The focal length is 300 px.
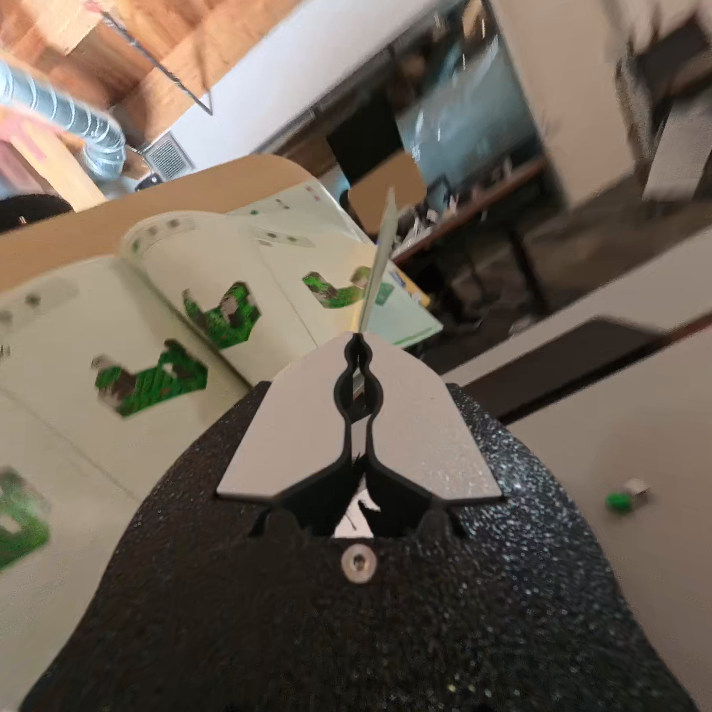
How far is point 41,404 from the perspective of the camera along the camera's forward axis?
15.3 cm

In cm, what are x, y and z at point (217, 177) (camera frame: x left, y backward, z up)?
(12.2, -26.5, 15.9)

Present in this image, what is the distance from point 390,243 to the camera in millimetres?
134

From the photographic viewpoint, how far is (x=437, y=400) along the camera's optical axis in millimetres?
89

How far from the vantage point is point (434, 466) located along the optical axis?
0.070m

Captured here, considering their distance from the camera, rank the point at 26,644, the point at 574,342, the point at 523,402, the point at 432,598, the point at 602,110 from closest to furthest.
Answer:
the point at 432,598 → the point at 26,644 → the point at 523,402 → the point at 574,342 → the point at 602,110

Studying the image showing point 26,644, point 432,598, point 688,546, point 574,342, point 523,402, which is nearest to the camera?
point 432,598

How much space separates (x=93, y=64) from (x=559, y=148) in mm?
4467

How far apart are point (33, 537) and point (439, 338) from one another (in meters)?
2.420

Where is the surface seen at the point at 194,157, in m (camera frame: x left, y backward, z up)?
(1.754, -3.236, 2.147)

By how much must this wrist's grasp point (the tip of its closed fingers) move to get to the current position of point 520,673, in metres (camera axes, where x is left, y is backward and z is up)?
(-0.021, 0.105, -0.051)

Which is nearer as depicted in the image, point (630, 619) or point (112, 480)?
point (630, 619)

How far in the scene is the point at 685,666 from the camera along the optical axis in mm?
146

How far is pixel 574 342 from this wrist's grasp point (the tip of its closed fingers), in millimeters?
378

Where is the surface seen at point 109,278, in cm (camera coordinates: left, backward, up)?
(15.9, -19.3, 5.0)

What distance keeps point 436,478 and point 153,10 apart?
161.25 inches

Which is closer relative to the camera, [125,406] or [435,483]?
[435,483]

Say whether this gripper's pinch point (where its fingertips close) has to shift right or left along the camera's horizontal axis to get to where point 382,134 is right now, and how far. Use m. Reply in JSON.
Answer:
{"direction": "right", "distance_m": 0.113}

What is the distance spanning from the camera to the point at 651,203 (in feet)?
7.613

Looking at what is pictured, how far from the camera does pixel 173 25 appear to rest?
2.649 meters

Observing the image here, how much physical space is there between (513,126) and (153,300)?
424.2cm

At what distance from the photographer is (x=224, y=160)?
3246mm

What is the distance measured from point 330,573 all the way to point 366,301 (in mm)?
105

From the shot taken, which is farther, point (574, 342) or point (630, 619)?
point (574, 342)

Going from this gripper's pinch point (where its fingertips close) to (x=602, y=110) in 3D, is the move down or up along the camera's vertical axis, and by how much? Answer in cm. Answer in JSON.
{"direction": "up", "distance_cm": 251.8}

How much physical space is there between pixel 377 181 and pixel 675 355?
53.62 inches

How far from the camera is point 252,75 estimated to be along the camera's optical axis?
9.752ft
